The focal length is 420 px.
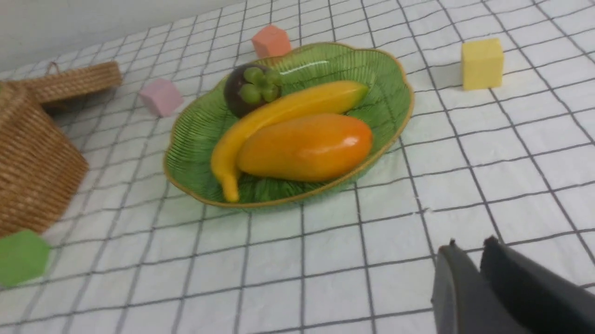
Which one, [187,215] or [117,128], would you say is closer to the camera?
[187,215]

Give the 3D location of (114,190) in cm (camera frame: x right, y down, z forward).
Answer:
(-20.9, 1.8, 45.9)

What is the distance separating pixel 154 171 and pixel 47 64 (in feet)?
1.737

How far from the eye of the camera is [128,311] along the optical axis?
1.099 ft

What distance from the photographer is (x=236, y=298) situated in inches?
12.56

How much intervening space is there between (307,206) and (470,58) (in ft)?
0.694

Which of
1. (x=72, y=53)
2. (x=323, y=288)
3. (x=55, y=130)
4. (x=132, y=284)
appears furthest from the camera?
(x=72, y=53)

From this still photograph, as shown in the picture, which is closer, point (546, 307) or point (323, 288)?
point (546, 307)

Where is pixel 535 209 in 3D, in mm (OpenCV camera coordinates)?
(166, 26, 308)

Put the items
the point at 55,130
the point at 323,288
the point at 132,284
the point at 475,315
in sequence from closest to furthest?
the point at 475,315
the point at 323,288
the point at 132,284
the point at 55,130

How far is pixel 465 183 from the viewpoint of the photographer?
34.2 cm

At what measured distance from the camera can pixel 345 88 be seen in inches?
16.89

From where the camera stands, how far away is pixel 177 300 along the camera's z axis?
0.331 metres

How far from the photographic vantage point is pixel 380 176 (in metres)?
0.373

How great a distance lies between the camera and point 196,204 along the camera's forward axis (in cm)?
40.9

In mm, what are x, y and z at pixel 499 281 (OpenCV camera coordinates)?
(43, 24, 94)

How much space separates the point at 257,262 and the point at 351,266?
0.252 ft

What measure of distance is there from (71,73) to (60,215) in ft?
0.612

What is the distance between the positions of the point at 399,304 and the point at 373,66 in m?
0.267

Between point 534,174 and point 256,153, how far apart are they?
0.226 m

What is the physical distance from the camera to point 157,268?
1.186 feet

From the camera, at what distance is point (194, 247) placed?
0.368 m
